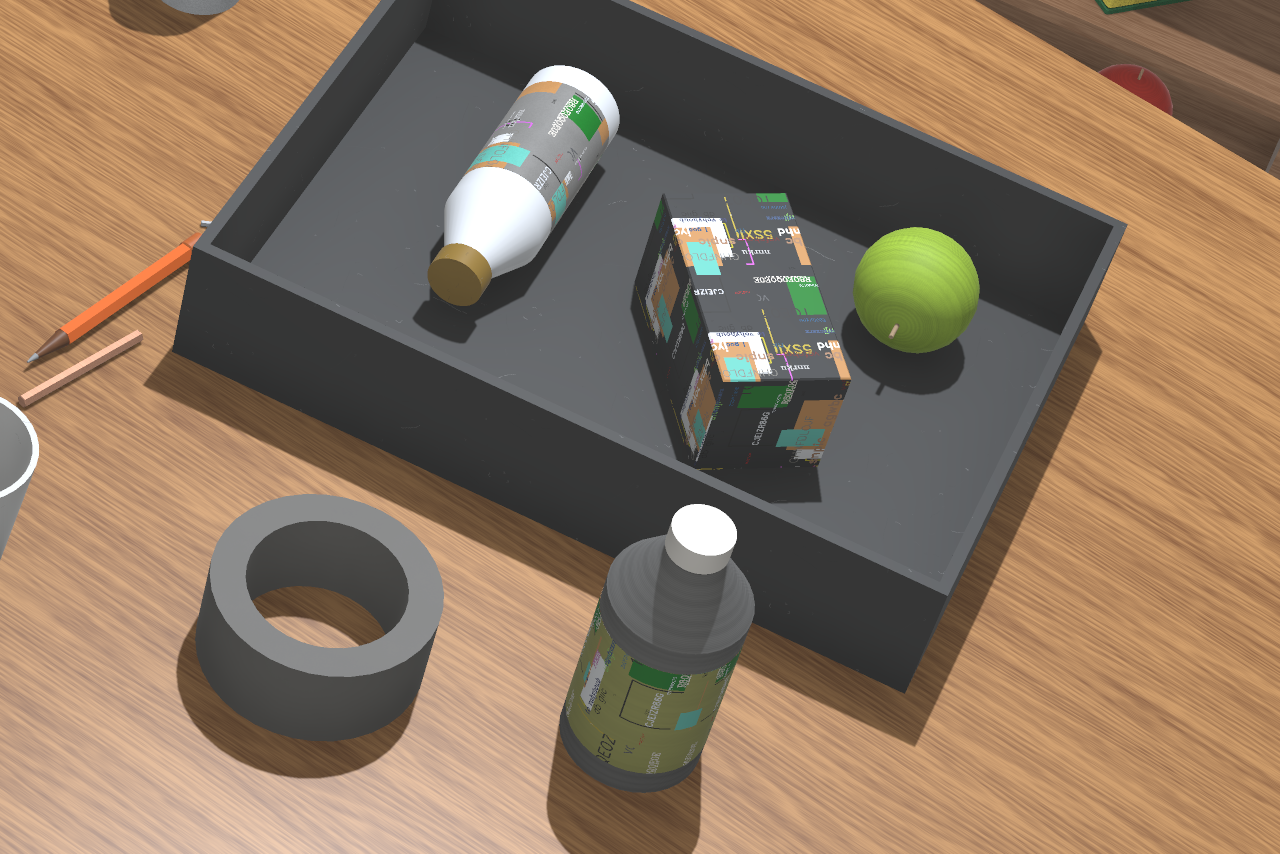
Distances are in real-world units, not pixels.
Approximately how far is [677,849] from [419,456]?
9.83 inches

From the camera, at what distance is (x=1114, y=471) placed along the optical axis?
202.4 cm

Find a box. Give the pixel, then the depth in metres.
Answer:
(741,331), 1.930 metres

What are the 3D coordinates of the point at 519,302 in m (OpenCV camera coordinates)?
(-0.062, -0.064, 2.005)

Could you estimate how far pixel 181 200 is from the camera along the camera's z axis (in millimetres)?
2004

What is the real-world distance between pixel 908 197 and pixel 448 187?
0.807 ft

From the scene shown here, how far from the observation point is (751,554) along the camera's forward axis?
186.7cm

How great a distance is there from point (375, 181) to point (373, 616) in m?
0.29

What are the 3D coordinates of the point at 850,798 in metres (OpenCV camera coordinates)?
(0.099, 0.175, 1.837)

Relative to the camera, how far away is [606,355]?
1.99 metres

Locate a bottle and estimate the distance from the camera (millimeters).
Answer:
(522, 181), 1988 millimeters

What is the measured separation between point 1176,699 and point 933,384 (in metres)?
0.22

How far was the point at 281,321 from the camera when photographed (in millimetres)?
1888

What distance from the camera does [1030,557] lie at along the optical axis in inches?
77.51

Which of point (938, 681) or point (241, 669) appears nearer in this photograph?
point (241, 669)

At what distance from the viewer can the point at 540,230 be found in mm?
1990

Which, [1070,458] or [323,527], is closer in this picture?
[323,527]

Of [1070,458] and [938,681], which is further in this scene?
[1070,458]

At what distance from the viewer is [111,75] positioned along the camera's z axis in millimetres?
2055
